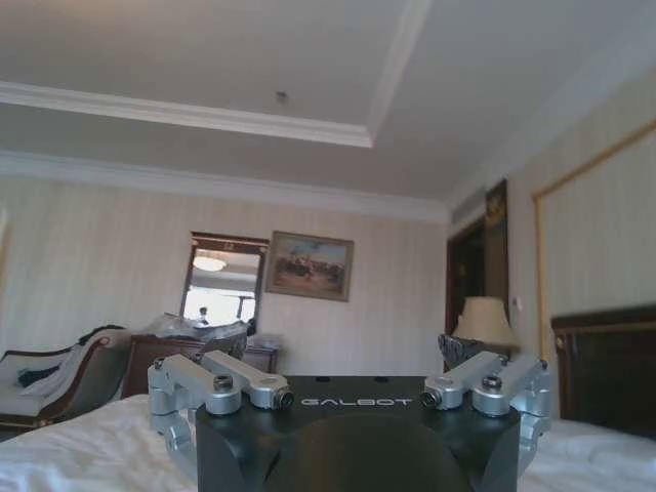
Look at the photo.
The front-to-back separation from pixel (394, 127) back to pixel (131, 155) is seventy-six centimetres.
Pixel (382, 92) lies at roughly two hundred sixty-nine centimetres from the camera.
The estimated distance from pixel (346, 290) to pixel (382, 92) is one hundred ninety-two centimetres.
In this image, the depth of pixel (346, 290) is roughly three hundred ninety-two centimetres.
Measured from the camera, pixel (349, 201) is four hundred thirteen centimetres away.
Along the camera's viewing axis, pixel (86, 398) is two hundred ninety-seven centimetres out.
Looking through the camera, pixel (490, 107) is about two hundred sixty centimetres away.
